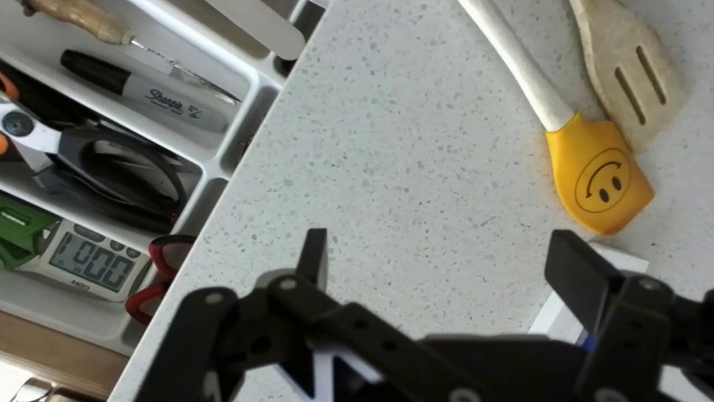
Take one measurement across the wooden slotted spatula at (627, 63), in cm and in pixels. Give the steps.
Actual size ~ 5.6 cm
Endpoints: (592, 83), (661, 44)
Size in pixels = sqrt((661 - 592)**2 + (83 - 44)**2) = 79 px
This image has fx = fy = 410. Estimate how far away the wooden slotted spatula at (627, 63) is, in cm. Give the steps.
Depth = focal length * actual size / size in pixels = 410 * 5.6 / 79 = 29.1 cm
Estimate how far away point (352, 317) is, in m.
0.094
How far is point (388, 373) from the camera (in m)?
0.076
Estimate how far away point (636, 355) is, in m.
0.082
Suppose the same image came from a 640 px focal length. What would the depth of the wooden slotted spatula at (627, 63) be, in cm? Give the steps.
Depth = focal length * actual size / size in pixels = 640 * 5.6 / 79 = 45.4 cm
